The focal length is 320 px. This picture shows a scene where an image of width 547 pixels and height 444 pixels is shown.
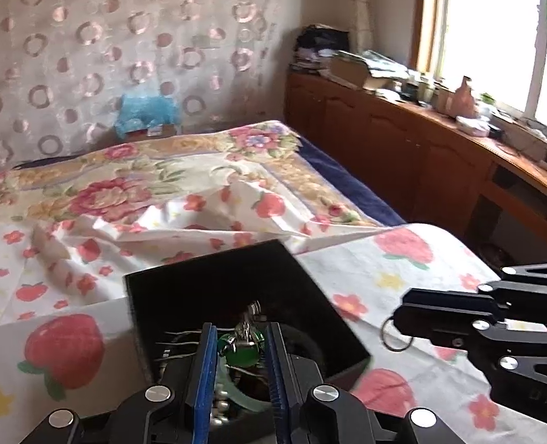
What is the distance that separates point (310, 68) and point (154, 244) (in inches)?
68.81

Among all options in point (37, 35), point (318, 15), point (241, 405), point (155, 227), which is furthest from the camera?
point (318, 15)

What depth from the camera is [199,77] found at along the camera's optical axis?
1826 millimetres

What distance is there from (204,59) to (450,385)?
2.023m

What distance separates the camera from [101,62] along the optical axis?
1.491 metres

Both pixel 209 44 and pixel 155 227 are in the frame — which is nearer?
pixel 155 227

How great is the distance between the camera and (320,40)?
1.831m

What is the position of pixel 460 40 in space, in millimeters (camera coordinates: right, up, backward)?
(1151, 1120, -1458)

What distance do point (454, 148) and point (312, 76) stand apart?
1071 mm

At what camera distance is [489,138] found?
3.944 ft

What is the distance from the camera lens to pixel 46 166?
102.6 centimetres

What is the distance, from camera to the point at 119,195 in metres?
0.932

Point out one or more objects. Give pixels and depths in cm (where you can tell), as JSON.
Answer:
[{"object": "floral quilt", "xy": [118, 196], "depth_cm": 92.5}, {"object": "small metal ring", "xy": [394, 340]}, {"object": "wooden cabinet", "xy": [398, 144], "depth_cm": 145.7}]

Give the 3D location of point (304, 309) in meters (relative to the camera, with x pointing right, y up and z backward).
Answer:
(0.024, -0.065, -0.232)

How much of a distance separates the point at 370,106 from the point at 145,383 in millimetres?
1666

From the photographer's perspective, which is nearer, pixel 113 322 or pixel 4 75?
pixel 113 322

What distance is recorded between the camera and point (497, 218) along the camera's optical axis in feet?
4.492

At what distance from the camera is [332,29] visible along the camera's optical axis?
6.031 feet
